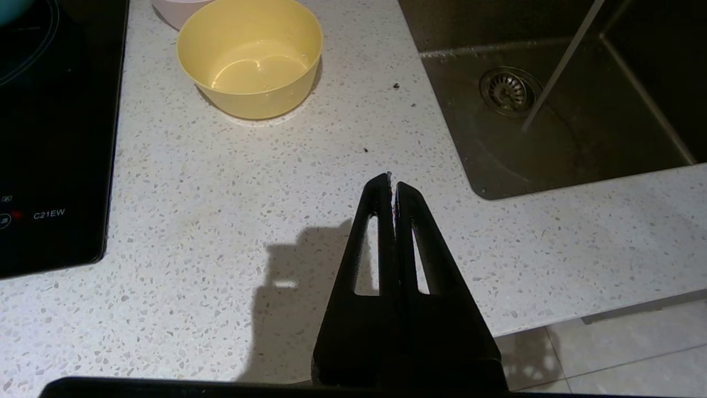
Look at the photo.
Can the hand, opened 23 cm, get around the drain @ [509, 87]? Reply YES or NO. -> YES
Tell me which of the drain @ [509, 87] and the yellow bowl sits nearer to the lens. Tell me briefly. -> That's the yellow bowl.
